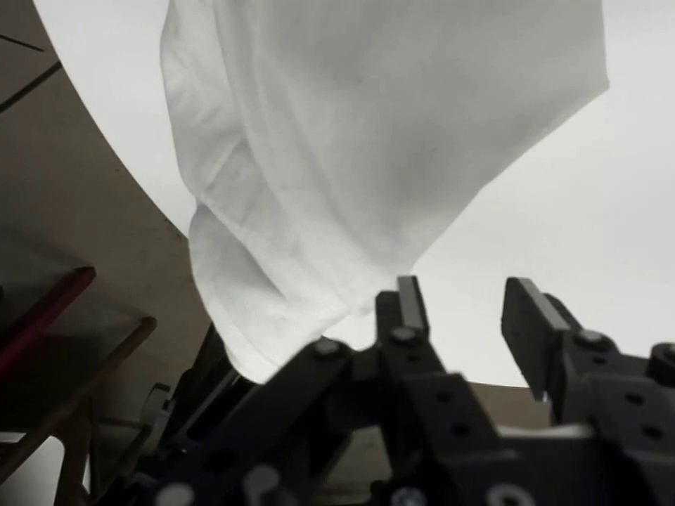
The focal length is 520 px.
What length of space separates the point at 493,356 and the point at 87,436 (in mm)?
1154

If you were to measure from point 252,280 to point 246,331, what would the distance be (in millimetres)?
27

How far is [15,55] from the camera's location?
124.7 cm

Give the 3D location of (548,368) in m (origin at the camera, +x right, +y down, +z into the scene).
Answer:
(0.056, 0.031, 0.133)

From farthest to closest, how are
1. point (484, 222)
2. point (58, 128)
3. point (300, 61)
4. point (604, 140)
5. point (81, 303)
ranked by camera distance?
point (81, 303) → point (58, 128) → point (484, 222) → point (604, 140) → point (300, 61)

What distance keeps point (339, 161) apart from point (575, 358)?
12.6 centimetres

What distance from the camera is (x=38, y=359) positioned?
1.849 metres

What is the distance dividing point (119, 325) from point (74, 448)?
499mm

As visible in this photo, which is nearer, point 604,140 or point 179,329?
point 604,140

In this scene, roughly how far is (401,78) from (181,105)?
5.36 inches

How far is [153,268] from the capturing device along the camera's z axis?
1.594m

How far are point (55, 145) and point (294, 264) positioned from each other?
1.389 meters

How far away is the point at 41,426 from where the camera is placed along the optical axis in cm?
127.0

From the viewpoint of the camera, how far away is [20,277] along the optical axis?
165.6 centimetres

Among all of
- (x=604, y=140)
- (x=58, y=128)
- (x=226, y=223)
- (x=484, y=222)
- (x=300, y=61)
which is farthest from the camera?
(x=58, y=128)

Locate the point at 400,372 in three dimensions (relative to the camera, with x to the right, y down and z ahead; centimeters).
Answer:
(1.4, 2.6, 11.1)

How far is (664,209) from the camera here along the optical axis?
43.5 centimetres

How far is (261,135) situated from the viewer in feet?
0.718

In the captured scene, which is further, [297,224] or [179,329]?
[179,329]

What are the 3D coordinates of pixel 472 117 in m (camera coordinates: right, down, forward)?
(0.051, -0.051, 0.193)

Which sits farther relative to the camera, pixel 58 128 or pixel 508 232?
pixel 58 128

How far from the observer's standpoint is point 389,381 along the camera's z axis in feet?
0.375

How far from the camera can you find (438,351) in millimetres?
606
